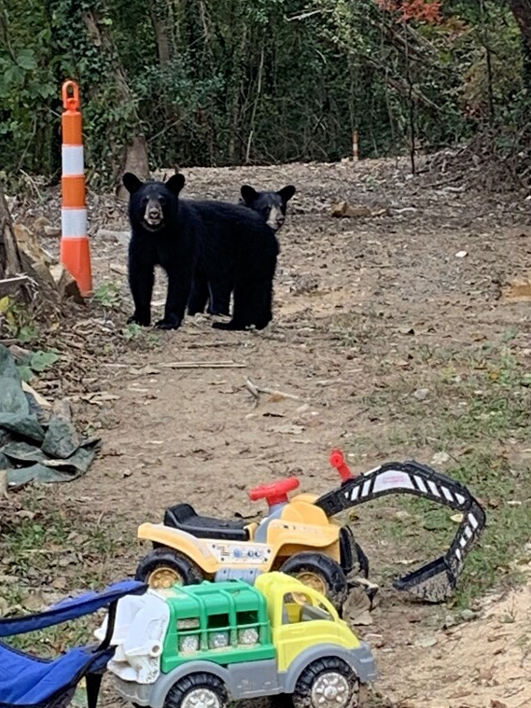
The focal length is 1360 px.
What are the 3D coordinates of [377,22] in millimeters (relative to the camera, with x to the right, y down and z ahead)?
(1824, -5399, 21950)

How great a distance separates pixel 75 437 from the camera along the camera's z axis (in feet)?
20.7

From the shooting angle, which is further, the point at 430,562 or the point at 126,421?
the point at 126,421

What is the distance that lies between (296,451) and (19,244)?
2.77m

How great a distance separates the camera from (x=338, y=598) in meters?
4.42

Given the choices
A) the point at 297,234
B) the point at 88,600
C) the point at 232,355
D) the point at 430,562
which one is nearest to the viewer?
the point at 88,600

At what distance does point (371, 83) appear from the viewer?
30.1 metres

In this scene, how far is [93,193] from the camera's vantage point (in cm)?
1757

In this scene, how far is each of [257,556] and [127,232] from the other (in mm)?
9873

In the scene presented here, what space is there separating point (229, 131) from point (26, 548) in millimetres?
26467

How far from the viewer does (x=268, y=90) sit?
31624mm

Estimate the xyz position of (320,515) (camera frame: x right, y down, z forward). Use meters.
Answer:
(0.18, 0.54, 4.53)

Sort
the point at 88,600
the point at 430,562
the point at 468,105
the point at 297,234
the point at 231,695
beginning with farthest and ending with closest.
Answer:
the point at 468,105, the point at 297,234, the point at 430,562, the point at 231,695, the point at 88,600

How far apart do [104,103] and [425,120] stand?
7688 millimetres

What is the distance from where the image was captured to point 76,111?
29.7 ft

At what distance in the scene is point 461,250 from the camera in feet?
41.4

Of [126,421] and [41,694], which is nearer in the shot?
[41,694]

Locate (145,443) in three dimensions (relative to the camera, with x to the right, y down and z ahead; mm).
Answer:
(-575, 428, 6511)

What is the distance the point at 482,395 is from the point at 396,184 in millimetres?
12547

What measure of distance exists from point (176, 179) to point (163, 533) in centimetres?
498

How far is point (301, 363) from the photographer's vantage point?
8016 mm

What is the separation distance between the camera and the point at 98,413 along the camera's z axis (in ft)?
22.6

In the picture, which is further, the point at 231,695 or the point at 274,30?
the point at 274,30
